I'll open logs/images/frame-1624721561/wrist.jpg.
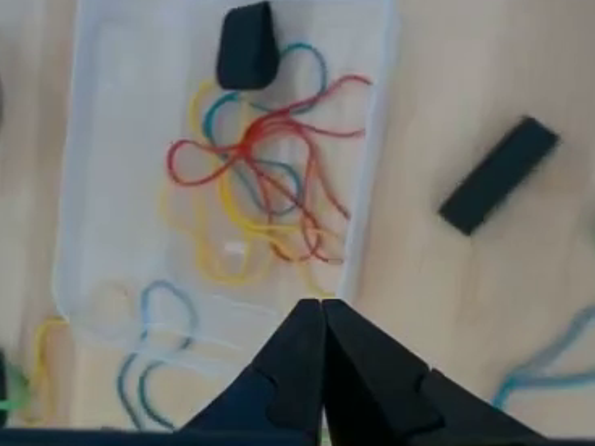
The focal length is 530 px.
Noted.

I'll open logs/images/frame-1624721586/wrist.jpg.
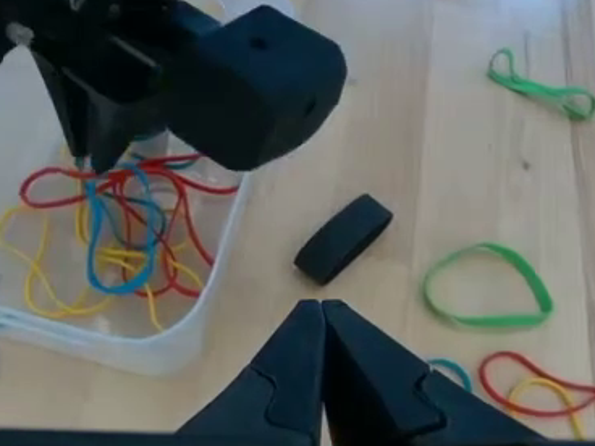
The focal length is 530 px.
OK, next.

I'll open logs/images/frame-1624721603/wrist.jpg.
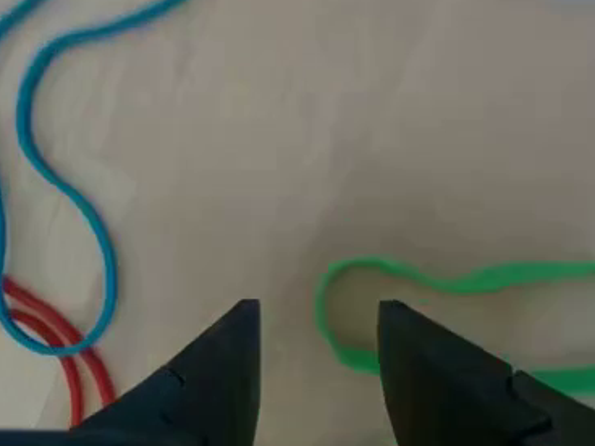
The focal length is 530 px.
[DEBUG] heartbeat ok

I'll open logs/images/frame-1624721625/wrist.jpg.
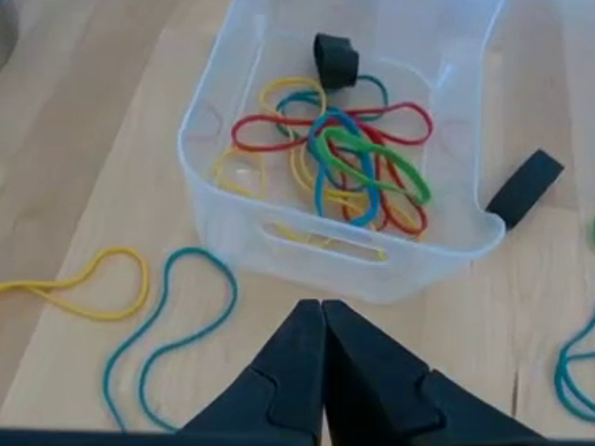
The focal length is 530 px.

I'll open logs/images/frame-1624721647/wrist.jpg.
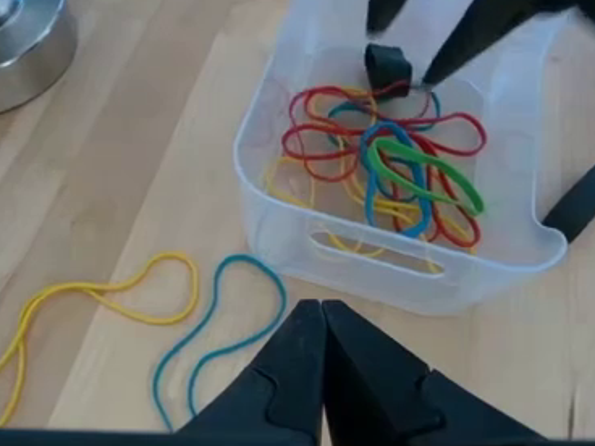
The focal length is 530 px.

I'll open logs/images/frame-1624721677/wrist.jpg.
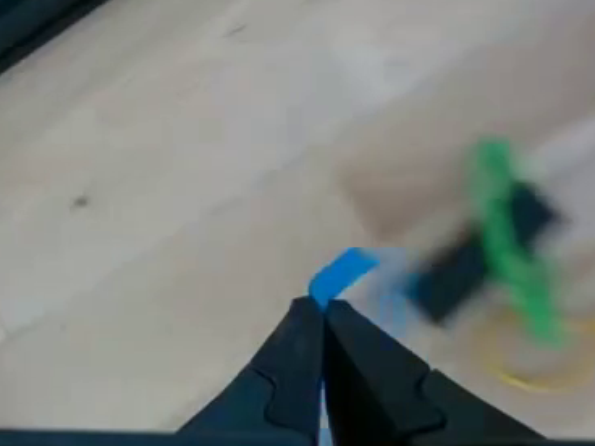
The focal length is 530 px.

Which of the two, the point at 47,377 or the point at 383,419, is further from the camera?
The farther one is the point at 47,377.
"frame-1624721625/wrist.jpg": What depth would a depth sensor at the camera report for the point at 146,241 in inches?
The depth is 10.7 inches.
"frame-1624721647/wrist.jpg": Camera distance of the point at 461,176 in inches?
Looks like 12.2 inches.
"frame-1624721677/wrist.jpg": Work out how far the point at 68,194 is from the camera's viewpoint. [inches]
8.2 inches.
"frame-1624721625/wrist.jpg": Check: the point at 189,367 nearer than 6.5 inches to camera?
No.
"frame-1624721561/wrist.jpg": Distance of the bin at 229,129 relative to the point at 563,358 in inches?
8.1 inches
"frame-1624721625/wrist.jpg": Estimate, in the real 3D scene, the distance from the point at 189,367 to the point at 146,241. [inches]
Estimated: 2.8 inches.
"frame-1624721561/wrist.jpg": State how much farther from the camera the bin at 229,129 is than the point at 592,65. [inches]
Looks like 2.1 inches.
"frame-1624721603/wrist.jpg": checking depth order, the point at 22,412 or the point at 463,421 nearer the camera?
The point at 463,421 is nearer the lens.
